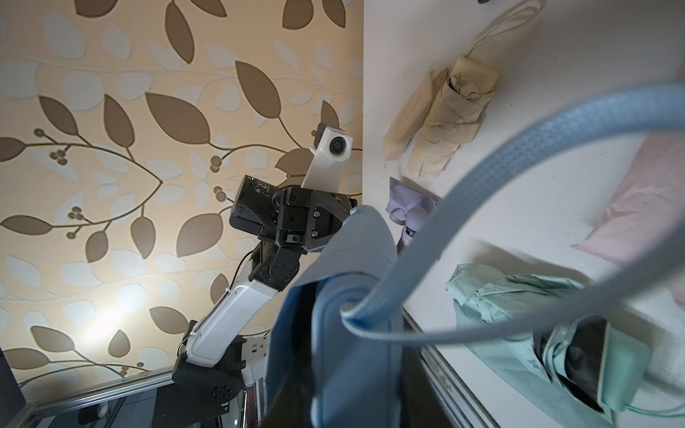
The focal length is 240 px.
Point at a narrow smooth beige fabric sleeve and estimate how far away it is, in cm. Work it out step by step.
Location: (405, 127)
Edges: (384, 156), (446, 67)
Apparent size = √((446 − 384)² + (156 − 67)²) = 108 px
Physical size ≈ 17.6 cm
Distance = focal length × physical size ÷ apparent size = 240 × 17.6 ÷ 108 = 39.1 cm
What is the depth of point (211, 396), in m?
0.393
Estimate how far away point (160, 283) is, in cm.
70.0
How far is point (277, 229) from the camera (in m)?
0.323
